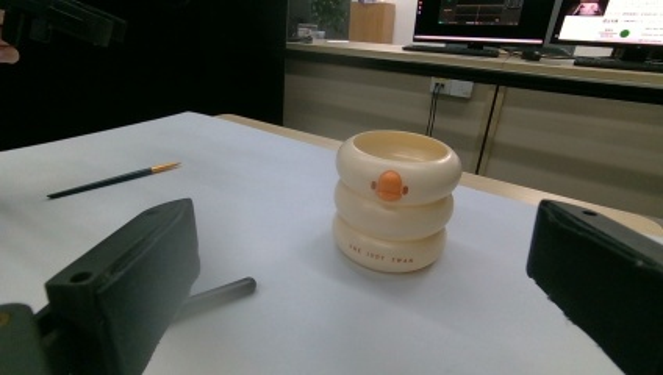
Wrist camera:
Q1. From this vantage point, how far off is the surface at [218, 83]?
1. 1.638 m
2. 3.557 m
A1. 1

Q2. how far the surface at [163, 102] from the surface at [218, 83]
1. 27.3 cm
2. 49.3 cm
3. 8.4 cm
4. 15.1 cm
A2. 1

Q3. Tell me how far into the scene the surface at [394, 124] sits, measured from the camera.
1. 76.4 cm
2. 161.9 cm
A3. 2

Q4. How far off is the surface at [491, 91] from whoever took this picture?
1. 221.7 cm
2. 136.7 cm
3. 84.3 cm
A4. 2

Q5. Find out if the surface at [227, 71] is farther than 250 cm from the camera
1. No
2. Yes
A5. 1

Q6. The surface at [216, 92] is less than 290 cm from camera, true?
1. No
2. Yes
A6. 2

